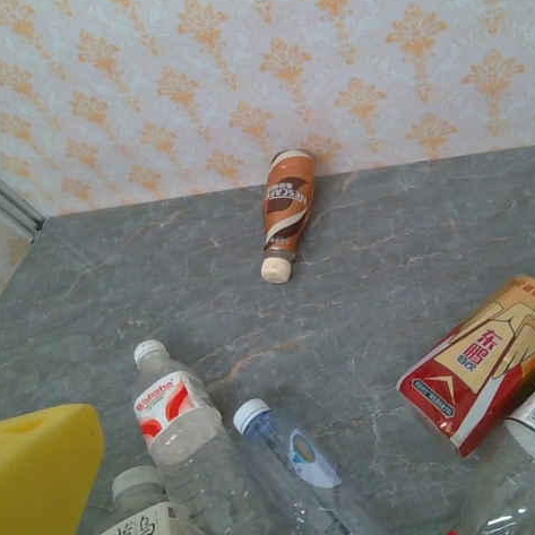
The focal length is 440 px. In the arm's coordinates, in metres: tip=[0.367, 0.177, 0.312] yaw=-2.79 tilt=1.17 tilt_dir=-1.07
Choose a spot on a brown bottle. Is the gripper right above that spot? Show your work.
Brown bottle: at (288, 207)
Spot straight below the gripper: below the image
Offset right in the image ≈ -0.120 m
Offset up in the image ≈ 0.338 m
Image right, in the arm's axes = (cos(yaw), sin(yaw)) = (cos(-2.79), sin(-2.79)) = (-0.939, -0.344)
Image up, in the arm's axes = (-sin(yaw), cos(yaw)) = (0.344, -0.939)
Move = offset right × image right + offset up × image up = -0.120 × (-0.939, -0.344) + 0.338 × (0.344, -0.939) = (0.229, -0.276) m
Goal = tip + move = (0.367, 0.177) + (0.229, -0.276) = (0.596, -0.099) m
Distance to move = √(0.229² + (-0.276)²) = 0.359 m
Lined up (within 0.02 m)? 0.359 ≥ 0.02, so no
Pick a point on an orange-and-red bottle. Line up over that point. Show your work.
Orange-and-red bottle: at (495, 354)
Spot straight below the gripper: below the image
Offset right in the image ≈ 0.055 m
Offset up in the image ≈ 0.118 m
Image right, in the arm's axes = (cos(yaw), sin(yaw)) = (cos(-2.79), sin(-2.79)) = (-0.939, -0.344)
Image up, in the arm's axes = (-sin(yaw), cos(yaw)) = (0.344, -0.939)
Move = offset right × image right + offset up × image up = 0.055 × (-0.939, -0.344) + 0.118 × (0.344, -0.939) = (-0.011, -0.130) m
Goal = tip + move = (0.367, 0.177) + (-0.011, -0.130) = (0.356, 0.047) m
Distance to move = √((-0.011)² + (-0.130)²) = 0.130 m
Lined up before the move (within 0.02 m)? 0.130 ≥ 0.02, so no
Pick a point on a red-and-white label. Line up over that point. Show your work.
Red-and-white label: at (179, 411)
Spot straight below the gripper: below the image
Offset right in the image ≈ -0.209 m
Offset up in the image ≈ 0.107 m
Image right, in the arm's axes = (cos(yaw), sin(yaw)) = (cos(-2.79), sin(-2.79)) = (-0.939, -0.344)
Image up, in the arm's axes = (-sin(yaw), cos(yaw)) = (0.344, -0.939)
Move = offset right × image right + offset up × image up = -0.209 × (-0.939, -0.344) + 0.107 × (0.344, -0.939) = (0.233, -0.029) m
Goal = tip + move = (0.367, 0.177) + (0.233, -0.029) = (0.600, 0.148) m
Distance to move = √(0.233² + (-0.029)²) = 0.235 m
Lined up before the move (within 0.02 m)? 0.235 ≥ 0.02, so no
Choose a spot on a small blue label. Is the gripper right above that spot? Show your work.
Small blue label: at (313, 464)
Spot straight below the gripper: below the image
Offset right in the image ≈ -0.108 m
Offset up in the image ≈ 0.072 m
Image right, in the arm's axes = (cos(yaw), sin(yaw)) = (cos(-2.79), sin(-2.79)) = (-0.939, -0.344)
Image up, in the arm's axes = (-sin(yaw), cos(yaw)) = (0.344, -0.939)
Move = offset right × image right + offset up × image up = -0.108 × (-0.939, -0.344) + 0.072 × (0.344, -0.939) = (0.126, -0.030) m
Goal = tip + move = (0.367, 0.177) + (0.126, -0.030) = (0.493, 0.147) m
Distance to move = √(0.126² + (-0.030)²) = 0.130 m
Lined up (within 0.02 m)? 0.130 ≥ 0.02, so no
